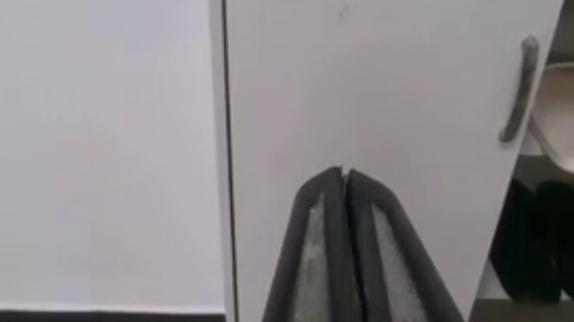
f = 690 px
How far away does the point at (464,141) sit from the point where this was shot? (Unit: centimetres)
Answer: Somewhere near 56.3 cm.
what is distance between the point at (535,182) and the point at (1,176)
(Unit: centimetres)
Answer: Approximately 71.1 cm.
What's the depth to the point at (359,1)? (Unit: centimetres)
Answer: Estimated at 48.6 cm.
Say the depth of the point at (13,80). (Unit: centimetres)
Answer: It's about 83.7 cm away.
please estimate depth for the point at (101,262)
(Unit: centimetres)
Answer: About 101.6 cm from the camera.
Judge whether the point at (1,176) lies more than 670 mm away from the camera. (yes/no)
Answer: Yes.
